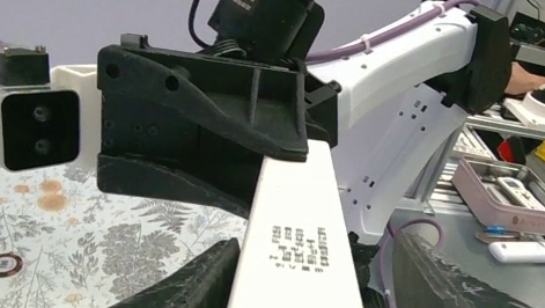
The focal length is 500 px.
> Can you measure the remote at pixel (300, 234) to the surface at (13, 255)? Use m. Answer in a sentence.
The distance of the remote at pixel (300, 234) from the surface at (13, 255) is about 0.64 meters.
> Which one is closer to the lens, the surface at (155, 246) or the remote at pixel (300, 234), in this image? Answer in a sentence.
Looking at the surface at (155, 246) and the remote at pixel (300, 234), the camera sits closer to the remote at pixel (300, 234).
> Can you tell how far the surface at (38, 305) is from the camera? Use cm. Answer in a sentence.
The surface at (38, 305) is at a depth of 61 centimeters.
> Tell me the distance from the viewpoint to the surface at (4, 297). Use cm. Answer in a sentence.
The surface at (4, 297) has a depth from the camera of 61 centimeters.
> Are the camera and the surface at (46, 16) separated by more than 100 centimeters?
nope
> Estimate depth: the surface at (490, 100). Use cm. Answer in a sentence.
Relative to the camera, the surface at (490, 100) sits at a depth of 53 centimeters.
